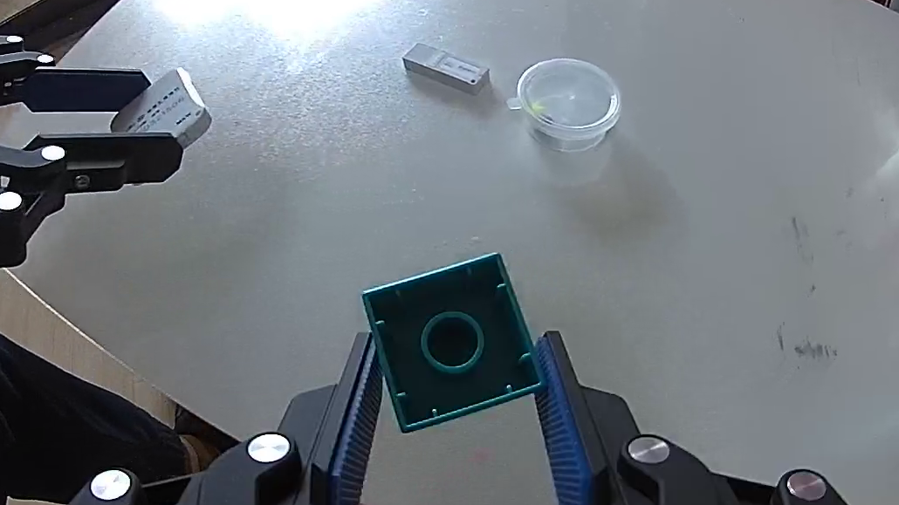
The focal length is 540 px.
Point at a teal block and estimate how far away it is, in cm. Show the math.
Position in the image: (451, 335)
Endpoints: (380, 363), (524, 321)
Span in the image = sqrt((524 - 380)^2 + (363 - 321)^2) = 150 px
Real span: about 3.2 cm
Depth = focal length * real span / span in the image = 540 * 3.2 / 150 = 11.5 cm
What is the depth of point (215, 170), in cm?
31.6
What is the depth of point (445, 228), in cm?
28.3
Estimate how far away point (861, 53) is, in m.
0.35
